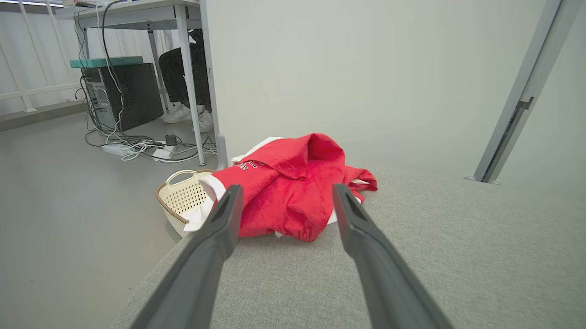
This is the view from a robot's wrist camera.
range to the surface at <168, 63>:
123 cm
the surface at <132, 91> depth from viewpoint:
151 cm
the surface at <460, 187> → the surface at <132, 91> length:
189 cm
